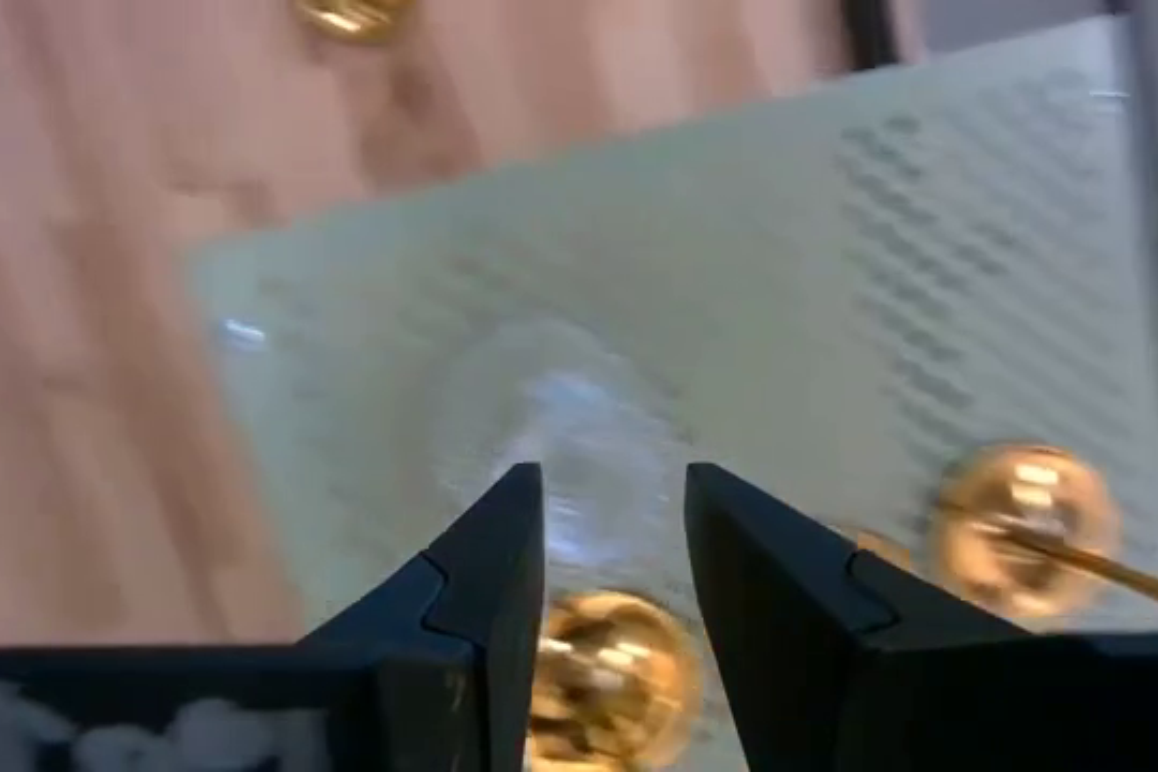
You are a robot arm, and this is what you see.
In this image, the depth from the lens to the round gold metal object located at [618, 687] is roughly 23.1 centimetres.
